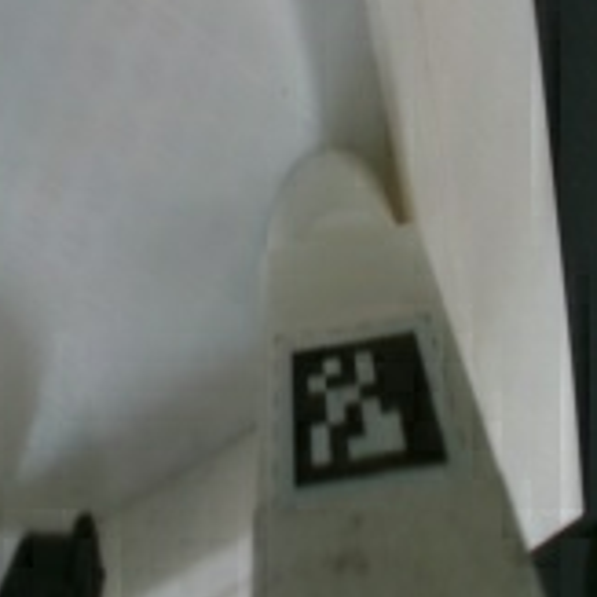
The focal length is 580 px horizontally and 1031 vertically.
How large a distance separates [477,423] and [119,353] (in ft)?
0.33

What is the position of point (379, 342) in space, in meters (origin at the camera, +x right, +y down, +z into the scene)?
(0.013, 0.004, 0.092)

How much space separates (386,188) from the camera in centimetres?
14.0

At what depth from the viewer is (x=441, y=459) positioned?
0.250 ft

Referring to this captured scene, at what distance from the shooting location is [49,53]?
13.2 cm

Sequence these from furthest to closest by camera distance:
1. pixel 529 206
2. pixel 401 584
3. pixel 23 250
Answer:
pixel 23 250 > pixel 529 206 > pixel 401 584

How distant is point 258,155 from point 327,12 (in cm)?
2.5

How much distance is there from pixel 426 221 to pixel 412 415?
0.04 metres

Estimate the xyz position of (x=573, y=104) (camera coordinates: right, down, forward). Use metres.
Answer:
(0.069, -0.027, 0.144)

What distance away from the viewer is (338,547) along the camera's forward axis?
69 millimetres

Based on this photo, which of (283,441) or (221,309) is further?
(221,309)

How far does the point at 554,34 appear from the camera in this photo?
14.0 cm

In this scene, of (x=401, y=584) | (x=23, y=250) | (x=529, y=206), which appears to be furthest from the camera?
(x=23, y=250)

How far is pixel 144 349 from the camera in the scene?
5.94 inches

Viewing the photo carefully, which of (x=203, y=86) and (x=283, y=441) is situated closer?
(x=283, y=441)

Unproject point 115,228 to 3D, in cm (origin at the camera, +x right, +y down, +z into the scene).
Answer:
(-4.5, -1.0, 14.3)

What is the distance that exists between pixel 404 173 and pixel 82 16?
0.07m

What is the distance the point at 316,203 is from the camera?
5.05 inches

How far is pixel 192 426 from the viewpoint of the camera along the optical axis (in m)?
0.16

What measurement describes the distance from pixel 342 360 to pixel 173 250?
0.221 ft

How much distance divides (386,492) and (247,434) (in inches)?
3.51

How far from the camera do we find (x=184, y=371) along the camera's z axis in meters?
0.15

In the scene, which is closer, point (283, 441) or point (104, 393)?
point (283, 441)
